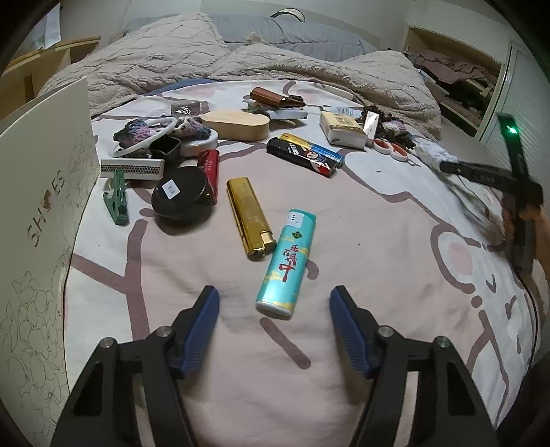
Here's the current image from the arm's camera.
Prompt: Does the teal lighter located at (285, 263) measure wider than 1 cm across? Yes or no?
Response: yes

